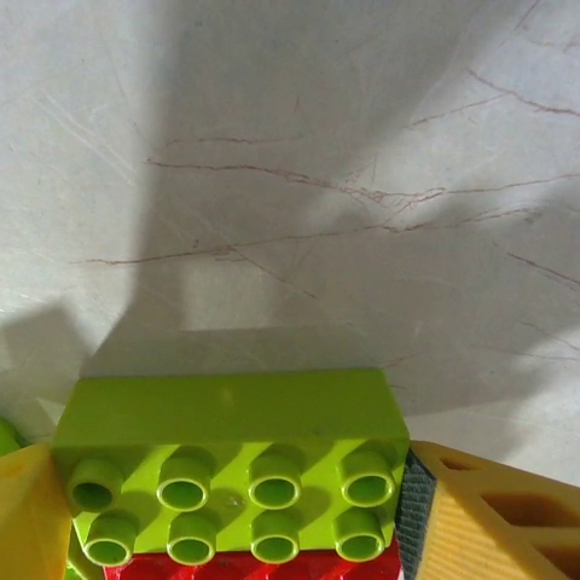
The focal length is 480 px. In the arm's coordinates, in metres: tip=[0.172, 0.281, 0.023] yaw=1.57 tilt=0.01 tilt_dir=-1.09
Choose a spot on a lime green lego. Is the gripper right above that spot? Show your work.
Lime green lego: pixel (228, 447)
Spot straight below the gripper: (233, 470)
Offset right in the image: about -0.001 m
Offset up in the image: about 0.011 m
Image right, in the arm's axes = (cos(yaw), sin(yaw)) = (cos(1.57), sin(1.57)) = (0.001, 1.000)
Image up, in the arm's axes = (-sin(yaw), cos(yaw)) = (-1.000, 0.001)
Move = offset right * image right + offset up * image up = -0.001 * (0.001, 1.000) + 0.011 * (-1.000, 0.001) = (-0.011, -0.001) m
Goal = tip + move = (0.172, 0.281) + (-0.011, -0.001) = (0.161, 0.280) m
Length of the move = sqrt((-0.011)^2 + (-0.001)^2) = 0.011 m
Lined up (within 0.02 m)? 0.011 < 0.02, so yes
